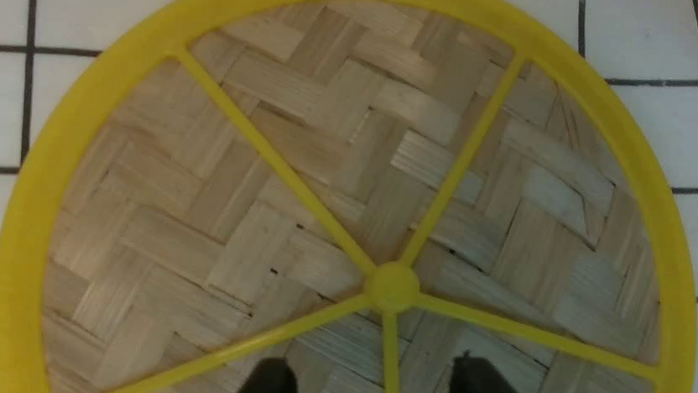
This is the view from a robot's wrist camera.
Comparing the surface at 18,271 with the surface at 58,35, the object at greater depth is the surface at 58,35.
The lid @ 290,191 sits 8.7 in from the camera.
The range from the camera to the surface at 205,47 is 9.4 in.
